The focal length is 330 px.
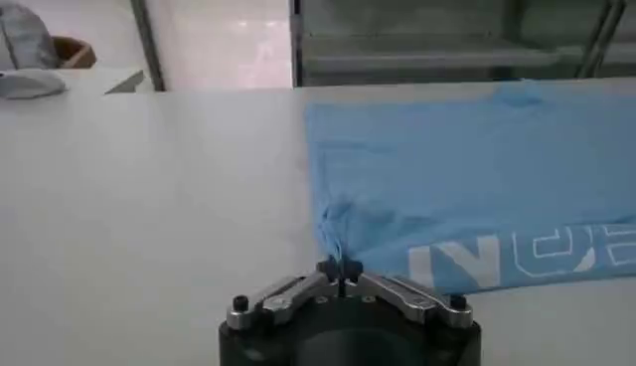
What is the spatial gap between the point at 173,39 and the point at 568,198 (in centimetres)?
171.2

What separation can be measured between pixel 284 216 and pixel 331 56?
891 millimetres

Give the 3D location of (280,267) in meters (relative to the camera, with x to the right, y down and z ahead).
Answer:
(-0.026, 0.055, 0.227)

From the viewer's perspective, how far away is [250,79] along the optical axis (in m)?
1.65

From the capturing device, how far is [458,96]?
1.647ft

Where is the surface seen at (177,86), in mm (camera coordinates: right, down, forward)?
(-722, -515, 1665)

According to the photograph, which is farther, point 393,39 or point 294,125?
point 393,39

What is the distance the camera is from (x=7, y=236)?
258 millimetres

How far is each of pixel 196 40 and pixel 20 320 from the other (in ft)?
5.30

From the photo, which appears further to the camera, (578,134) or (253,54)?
(253,54)

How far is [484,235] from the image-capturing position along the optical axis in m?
0.24

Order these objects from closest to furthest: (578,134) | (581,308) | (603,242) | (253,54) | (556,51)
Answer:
1. (581,308)
2. (603,242)
3. (578,134)
4. (556,51)
5. (253,54)

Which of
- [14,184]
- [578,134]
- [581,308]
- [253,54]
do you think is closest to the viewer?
[581,308]

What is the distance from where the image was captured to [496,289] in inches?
8.31

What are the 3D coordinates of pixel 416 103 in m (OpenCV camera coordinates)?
(0.142, -0.121, 0.476)

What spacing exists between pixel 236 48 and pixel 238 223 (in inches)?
59.80

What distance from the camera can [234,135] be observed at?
0.40 metres

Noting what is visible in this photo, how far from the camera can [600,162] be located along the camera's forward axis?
1.106ft

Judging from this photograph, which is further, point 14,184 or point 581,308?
point 14,184

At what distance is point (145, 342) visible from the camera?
0.18 meters

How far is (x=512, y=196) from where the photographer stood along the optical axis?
0.29m

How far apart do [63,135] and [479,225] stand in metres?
0.49

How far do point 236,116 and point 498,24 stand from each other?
4.645 feet
